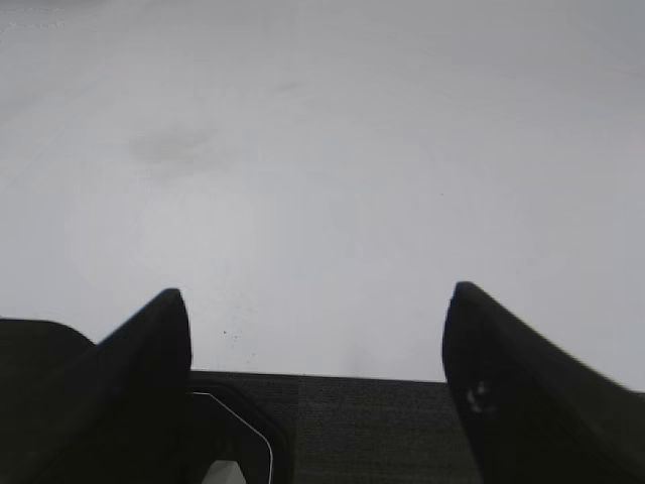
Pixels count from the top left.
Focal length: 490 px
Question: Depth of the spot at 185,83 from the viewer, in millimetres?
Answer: 336 millimetres.

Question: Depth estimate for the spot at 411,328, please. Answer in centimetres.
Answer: 29.8 centimetres.

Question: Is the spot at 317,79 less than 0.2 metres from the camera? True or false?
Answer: False.

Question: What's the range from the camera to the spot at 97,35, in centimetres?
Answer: 34.5 centimetres.

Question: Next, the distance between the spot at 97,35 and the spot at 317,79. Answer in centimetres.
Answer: 15.6 centimetres.

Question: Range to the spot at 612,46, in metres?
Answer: 0.345 metres.

